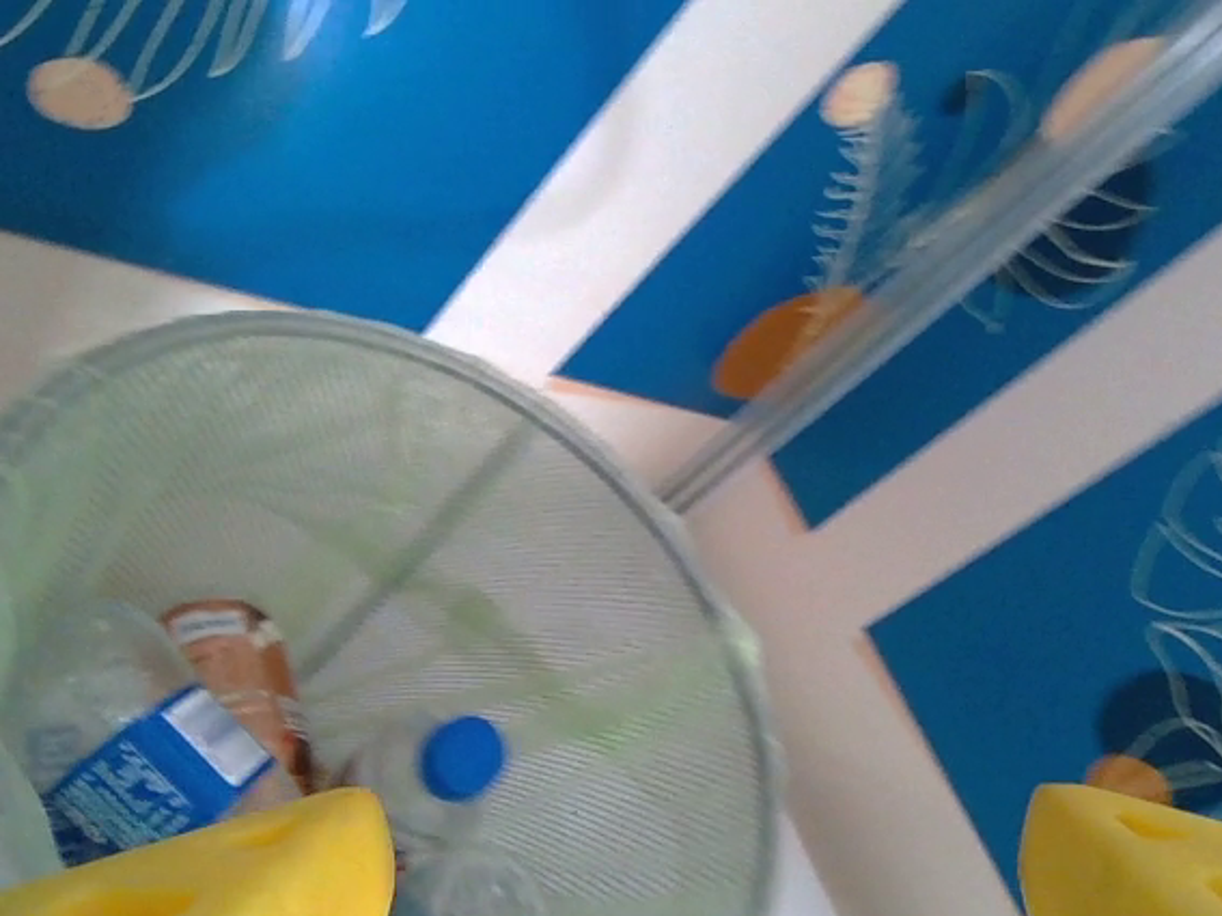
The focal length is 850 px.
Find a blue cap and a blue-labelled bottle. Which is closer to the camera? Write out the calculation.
Blue cap: at (462, 759), depth ≈ 31.7 cm
Blue-labelled bottle: at (136, 781), depth ≈ 26.9 cm
Compare the depths: 26.9 < 31.7
Closer to the camera: blue-labelled bottle
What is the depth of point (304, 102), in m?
0.418
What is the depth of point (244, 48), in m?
0.385
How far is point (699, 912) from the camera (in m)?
0.285
